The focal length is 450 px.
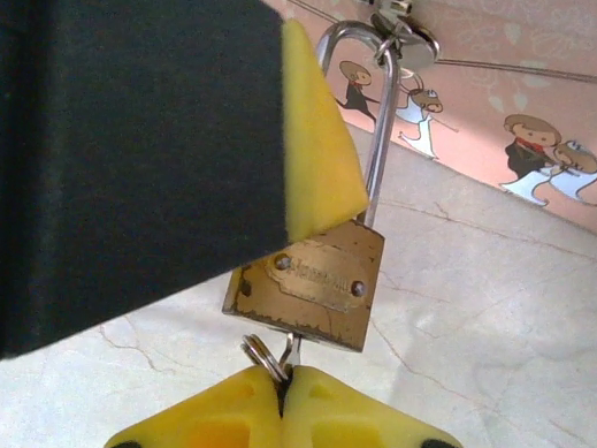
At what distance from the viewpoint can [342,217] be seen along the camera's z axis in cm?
7.6

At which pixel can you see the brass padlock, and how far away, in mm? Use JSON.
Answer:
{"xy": [307, 283], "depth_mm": 88}

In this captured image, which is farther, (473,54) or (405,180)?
(405,180)

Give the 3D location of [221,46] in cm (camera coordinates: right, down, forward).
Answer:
(-1.1, -2.4, 6.1)

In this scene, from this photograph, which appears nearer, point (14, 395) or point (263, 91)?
point (263, 91)

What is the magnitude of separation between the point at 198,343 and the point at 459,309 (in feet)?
0.29

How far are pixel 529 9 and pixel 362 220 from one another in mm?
52

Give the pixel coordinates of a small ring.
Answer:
(268, 358)

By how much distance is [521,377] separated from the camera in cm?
12.6

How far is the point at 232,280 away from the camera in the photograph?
3.40 inches

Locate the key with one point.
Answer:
(290, 349)

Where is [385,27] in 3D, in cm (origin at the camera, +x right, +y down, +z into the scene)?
(2.1, -4.8, 11.1)

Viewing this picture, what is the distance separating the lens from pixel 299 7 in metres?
0.13

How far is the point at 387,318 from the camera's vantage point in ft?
0.47

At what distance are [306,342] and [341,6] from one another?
100 millimetres

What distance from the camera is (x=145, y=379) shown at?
0.516 ft

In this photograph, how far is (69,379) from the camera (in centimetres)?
16.6

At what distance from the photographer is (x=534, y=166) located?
0.424 feet

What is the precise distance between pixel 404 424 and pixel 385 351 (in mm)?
70

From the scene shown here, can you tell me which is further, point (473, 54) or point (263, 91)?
point (473, 54)
